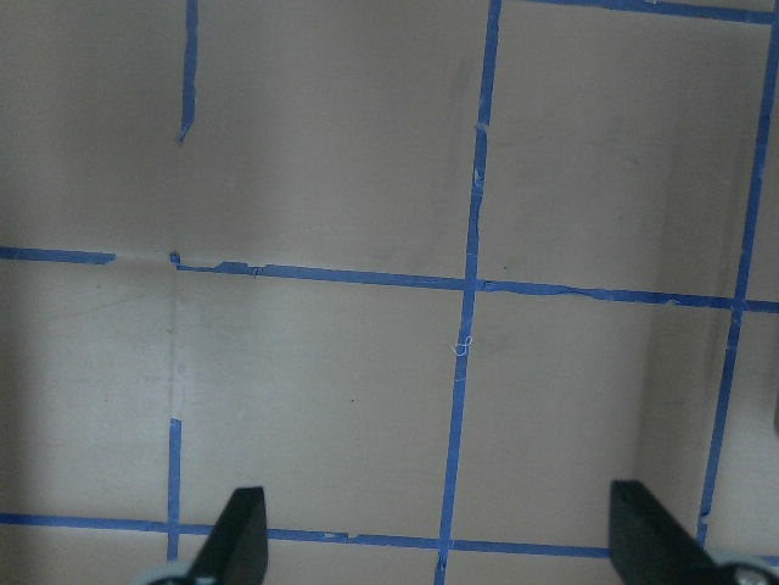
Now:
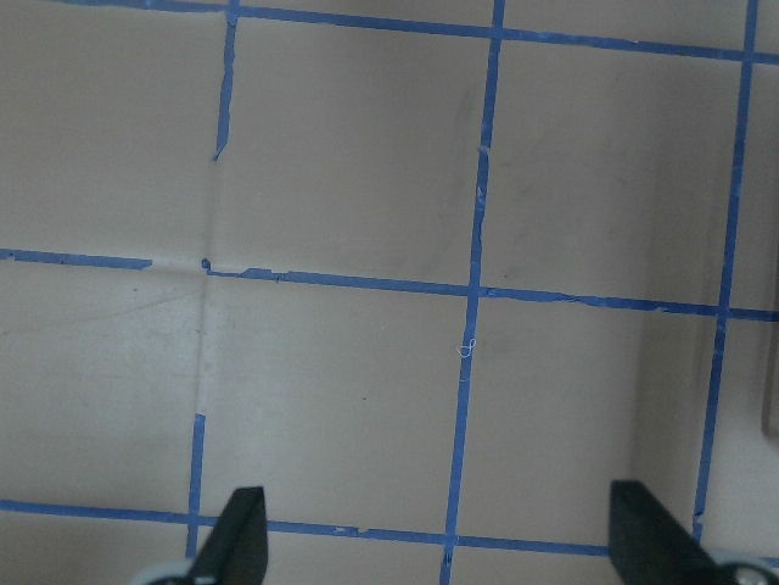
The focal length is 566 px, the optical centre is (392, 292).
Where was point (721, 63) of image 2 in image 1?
[748, 27]
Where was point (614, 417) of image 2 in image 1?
[618, 416]
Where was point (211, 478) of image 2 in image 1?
[190, 485]
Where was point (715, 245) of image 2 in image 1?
[733, 232]
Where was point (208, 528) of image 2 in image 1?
[192, 535]
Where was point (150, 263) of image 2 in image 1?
[113, 258]
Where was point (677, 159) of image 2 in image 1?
[696, 136]
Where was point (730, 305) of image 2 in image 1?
[747, 297]
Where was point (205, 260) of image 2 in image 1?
[174, 253]
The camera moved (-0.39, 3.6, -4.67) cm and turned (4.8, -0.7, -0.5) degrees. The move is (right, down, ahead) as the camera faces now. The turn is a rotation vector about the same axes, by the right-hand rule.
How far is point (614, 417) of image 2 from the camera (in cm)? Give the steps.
Same point in image 1: (618, 416)
Lens distortion: small
Corrected for the turn = (618, 416) rotated by (-4.8, 0.7, 0.5) degrees = (630, 470)
Parallax in y = 470 - 417 = 53 px
Pixels from centre = 470 - 292 = 178 px
Depth = (focal length * move down - pixels from centre * move ahead) / parallax = (566 * 3.6 - 178 * (-4.67)) / 53 = (2037.6 - (-831.26)) / 53 = 2868.86 / 53 = 54.1 cm
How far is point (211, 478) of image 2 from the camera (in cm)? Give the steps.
Same point in image 1: (190, 485)
Lens distortion: small
Corrected for the turn = (190, 485) rotated by (-4.8, 0.7, 0.5) degrees = (189, 537)
Parallax in y = 537 - 478 = 59 px
Pixels from centre = 537 - 292 = 245 px
Depth = (focal length * move down - pixels from centre * move ahead) / parallax = (566 * 3.6 - 245 * (-4.67)) / 59 = (2037.6 - (-1144.15)) / 59 = 3181.75 / 59 = 53.9 cm
